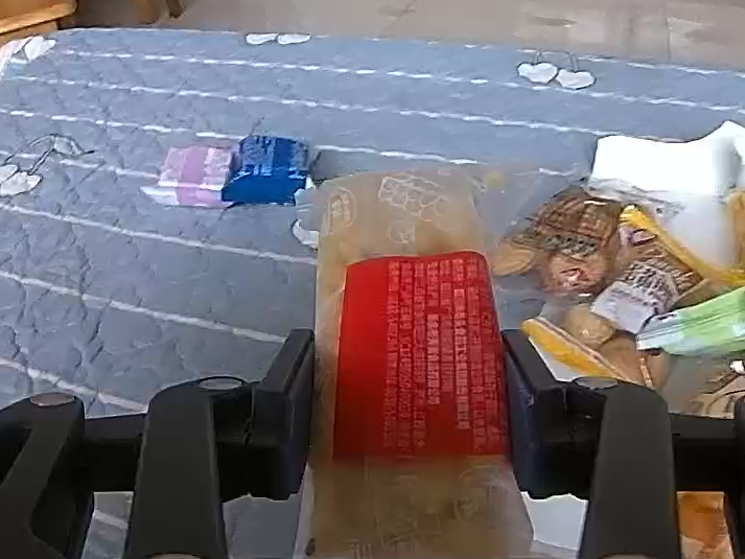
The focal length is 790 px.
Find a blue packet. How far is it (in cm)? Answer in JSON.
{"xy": [268, 166], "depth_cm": 49.6}
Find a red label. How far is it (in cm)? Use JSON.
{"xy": [418, 388], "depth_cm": 12.0}
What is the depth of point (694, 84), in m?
0.638
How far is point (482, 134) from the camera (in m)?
0.569
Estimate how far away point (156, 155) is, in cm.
55.0
